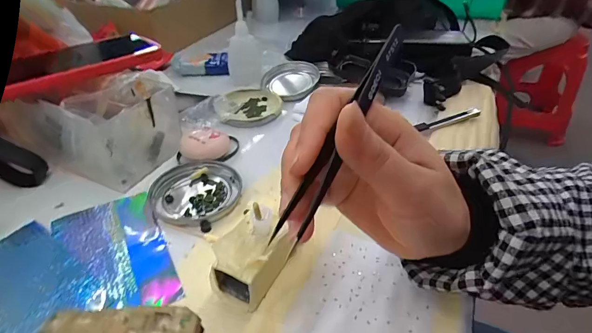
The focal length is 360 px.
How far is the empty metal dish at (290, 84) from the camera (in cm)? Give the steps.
Edges: (261, 80), (319, 80)
True span ≈ 7.8 cm
Span in pixels = 319 − 261 = 58 px
Distance from the camera = focal length × true span / span in pixels = 360 × 7.8 / 58 = 48.4 cm
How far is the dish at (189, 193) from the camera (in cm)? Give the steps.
Edges: (148, 202), (242, 184)
True span ≈ 8.6 cm
Span in pixels = √((242 − 148)² + (202 − 184)²) = 96 px
Distance from the camera = focal length × true span / span in pixels = 360 × 8.6 / 96 = 32.2 cm
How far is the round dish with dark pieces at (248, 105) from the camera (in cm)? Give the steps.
Edges: (213, 106), (282, 106)
True span ≈ 8.5 cm
Span in pixels = 282 − 213 = 69 px
Distance from the camera = focal length × true span / span in pixels = 360 × 8.5 / 69 = 44.3 cm
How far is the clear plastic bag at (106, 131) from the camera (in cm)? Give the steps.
Edges: (31, 131), (181, 131)
True span ≈ 14.7 cm
Span in pixels = 181 − 31 = 150 px
Distance from the camera = focal length × true span / span in pixels = 360 × 14.7 / 150 = 35.3 cm
